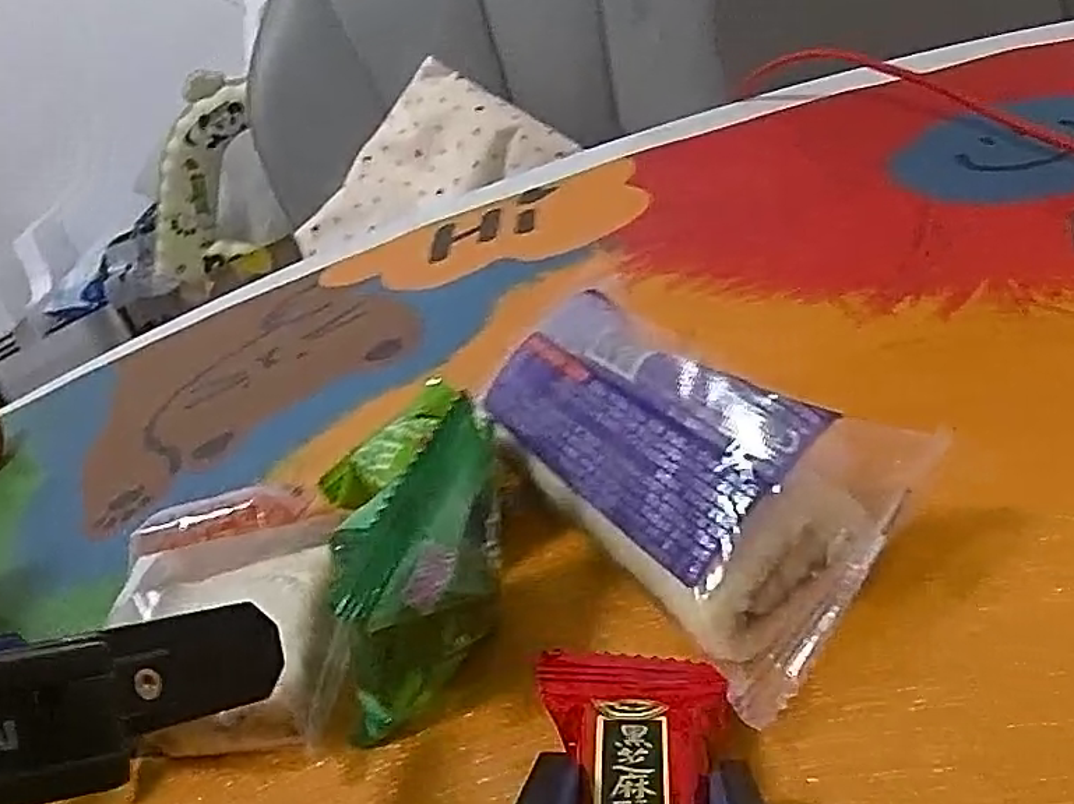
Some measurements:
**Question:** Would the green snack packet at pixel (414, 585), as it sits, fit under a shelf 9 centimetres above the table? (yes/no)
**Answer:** Yes

